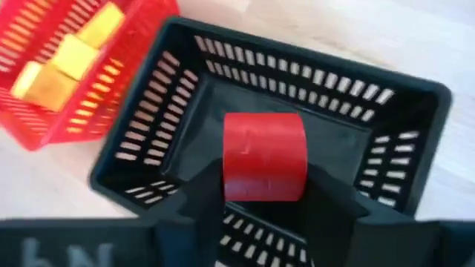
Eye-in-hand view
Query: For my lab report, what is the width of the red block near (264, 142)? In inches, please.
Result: Maybe 1.2 inches.
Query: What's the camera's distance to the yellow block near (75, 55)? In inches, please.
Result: It's roughly 7.4 inches from the lens.
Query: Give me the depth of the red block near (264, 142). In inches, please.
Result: Looks like 3.4 inches.
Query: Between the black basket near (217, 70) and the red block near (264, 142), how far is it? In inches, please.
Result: About 4.5 inches.
